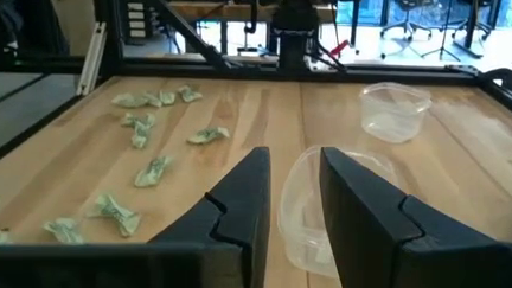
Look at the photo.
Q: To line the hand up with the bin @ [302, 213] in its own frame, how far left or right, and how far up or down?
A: Go 2.4 centimeters right and 17.8 centimeters down.
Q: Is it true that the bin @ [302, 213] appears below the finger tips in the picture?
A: Yes.
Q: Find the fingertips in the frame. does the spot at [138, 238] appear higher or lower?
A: The spot at [138, 238] is lower in the frame.
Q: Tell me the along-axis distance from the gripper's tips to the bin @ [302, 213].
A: The bin @ [302, 213]: 22.1 centimeters.
